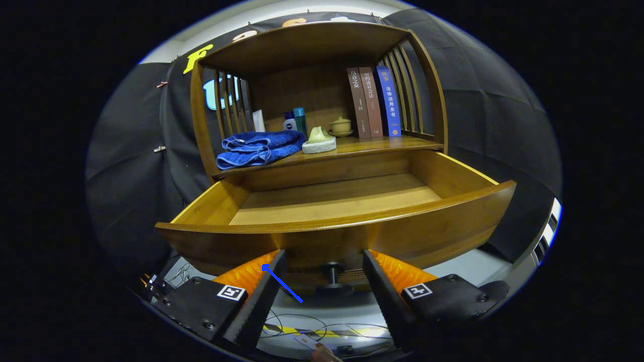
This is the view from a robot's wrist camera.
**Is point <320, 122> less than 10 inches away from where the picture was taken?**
no

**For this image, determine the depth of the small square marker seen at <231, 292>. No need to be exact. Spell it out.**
two inches

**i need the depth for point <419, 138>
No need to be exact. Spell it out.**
fifteen inches

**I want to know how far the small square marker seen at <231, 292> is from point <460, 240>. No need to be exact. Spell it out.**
nine inches

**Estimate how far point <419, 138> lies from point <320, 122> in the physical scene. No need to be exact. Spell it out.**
fifteen inches

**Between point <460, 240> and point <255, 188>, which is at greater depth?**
point <255, 188>

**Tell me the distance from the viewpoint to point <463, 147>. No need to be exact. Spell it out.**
twenty-five inches

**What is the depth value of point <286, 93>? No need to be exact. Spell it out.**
twenty-one inches

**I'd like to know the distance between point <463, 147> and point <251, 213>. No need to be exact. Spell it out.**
forty-one inches

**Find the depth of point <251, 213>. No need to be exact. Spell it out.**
fifteen inches

